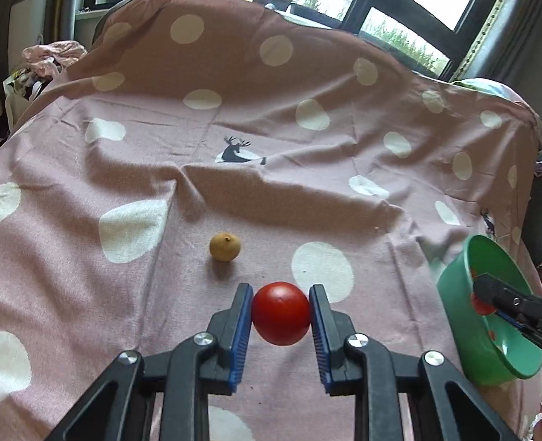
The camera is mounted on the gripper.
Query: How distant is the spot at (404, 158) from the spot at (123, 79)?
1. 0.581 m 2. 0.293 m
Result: 1
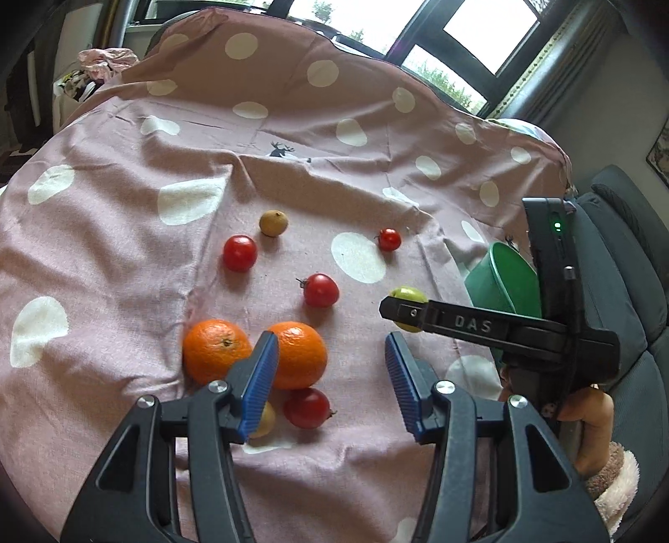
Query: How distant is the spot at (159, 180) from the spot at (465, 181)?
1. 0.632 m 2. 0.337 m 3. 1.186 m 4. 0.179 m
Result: 1
